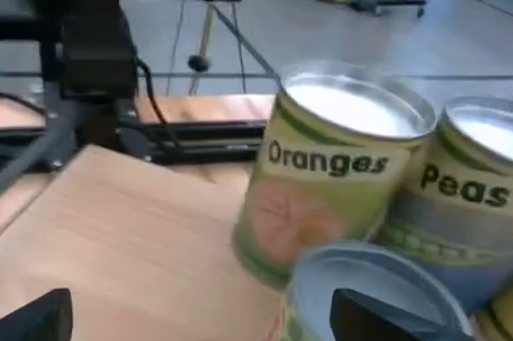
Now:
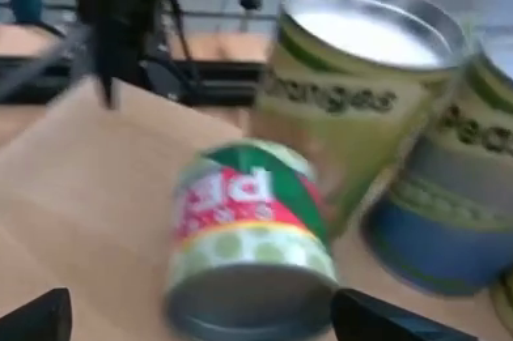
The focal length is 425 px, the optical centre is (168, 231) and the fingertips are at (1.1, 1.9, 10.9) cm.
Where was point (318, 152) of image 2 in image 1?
[320, 209]
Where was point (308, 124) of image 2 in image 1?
[312, 187]
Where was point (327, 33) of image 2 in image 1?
[325, 112]
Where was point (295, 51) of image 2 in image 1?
[299, 127]
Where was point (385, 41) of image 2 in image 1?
[372, 114]
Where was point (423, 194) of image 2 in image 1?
[413, 239]
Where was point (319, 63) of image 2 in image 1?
[322, 136]
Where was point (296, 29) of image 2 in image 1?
[298, 109]
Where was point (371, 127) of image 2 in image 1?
[368, 187]
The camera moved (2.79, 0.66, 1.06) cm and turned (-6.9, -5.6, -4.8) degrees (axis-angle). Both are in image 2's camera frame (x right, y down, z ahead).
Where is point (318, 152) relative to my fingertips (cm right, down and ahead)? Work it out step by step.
Same point in image 1: (320, 209)
Lens distortion: small
Corrected for the turn = (320, 209) rotated by (6.9, 5.6, 4.8) degrees = (375, 171)
Parallax in x = 375 - 318 = 57 px
Pixels from centre = 375 - 168 = 207 px
Depth = (focal length * move right - pixels from centre * move ahead) / parallax = (425 * 2.79 - 207 * 1.06) / 57 = (1185.75 - 219.42) / 57 = 966.33 / 57 = 17.0 cm
Right of the camera = (x - centre x) * depth / focal length = (318 - 168) * 17.0 / 425 = 6.0 cm
Down from the camera = (y - centre y) * depth / focal length = (152 - 231) * 17.0 / 425 = -3.2 cm
Offset = (right, down, depth) - fingertips = (6.0, -3.2, 17.0) - (1.1, 1.9, 10.9) = (4.9, -5.1, 6.1) cm
Would closing now pinch that exact spot? no
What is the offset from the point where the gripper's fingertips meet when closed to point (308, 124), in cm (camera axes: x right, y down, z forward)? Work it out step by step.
Same point in image 1: (312, 187)
Lens distortion: small
Corrected for the turn = (312, 187) rotated by (6.9, 5.6, 4.8) degrees = (369, 146)
Parallax in x = 369 - 308 = 61 px
Pixels from centre = 369 - 168 = 201 px
Depth = (focal length * move right - pixels from centre * move ahead) / parallax = (425 * 2.79 - 201 * 1.06) / 61 = (1185.75 - 213.06) / 61 = 972.69 / 61 = 15.9 cm
Right of the camera = (x - centre x) * depth / focal length = (308 - 168) * 15.9 / 425 = 5.2 cm
Down from the camera = (y - centre y) * depth / focal length = (124 - 231) * 15.9 / 425 = -4.0 cm
Offset = (right, down, depth) - fingertips = (5.2, -4.0, 15.9) - (1.1, 1.9, 10.9) = (4.1, -5.9, 5.0) cm
Would closing now pinch that exact spot? no
